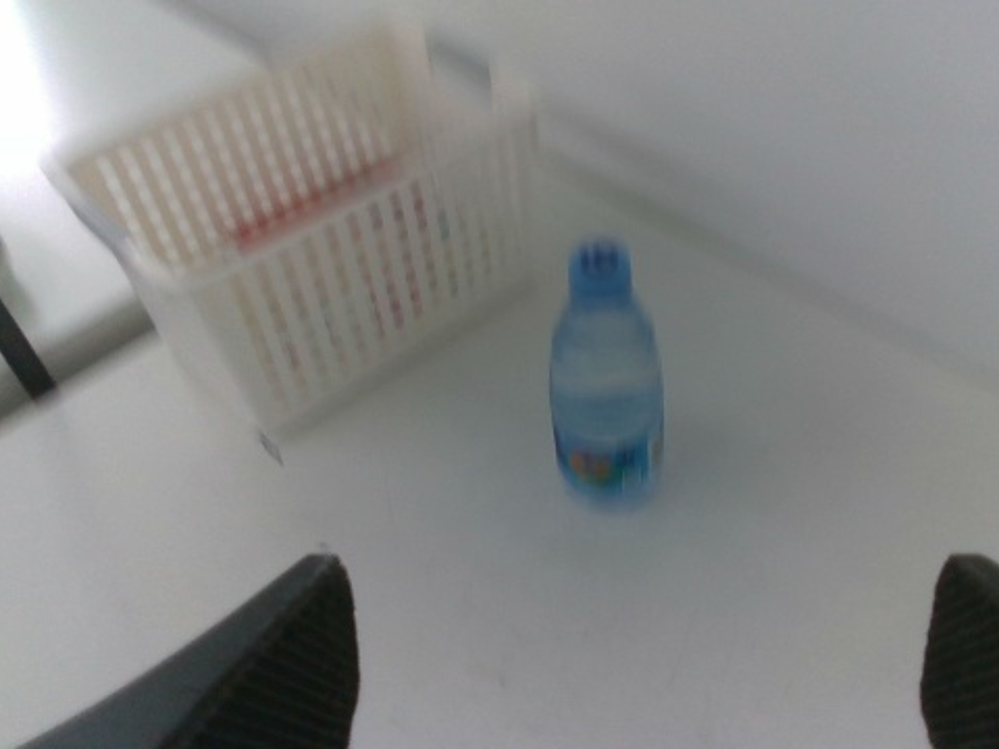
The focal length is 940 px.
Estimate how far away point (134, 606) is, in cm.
52.1
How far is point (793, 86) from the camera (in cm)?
60.0
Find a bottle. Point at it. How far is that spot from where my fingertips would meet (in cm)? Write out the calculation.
Where the fingertips would meet: at (635, 633), depth ≈ 11.9 cm
Bottle: at (606, 379), depth ≈ 49.1 cm
Forward = object depth − fingertip depth = 49.1 − 11.9 = 37.2 cm
Right of the fingertips ≈ 0.8 cm
Down from the fingertips ≈ -3.2 cm
Distance = √(forward² + right² + down²) = √(37.2² + 0.8² + (-3.2)²) = 37.3 cm
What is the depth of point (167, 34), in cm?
101.7
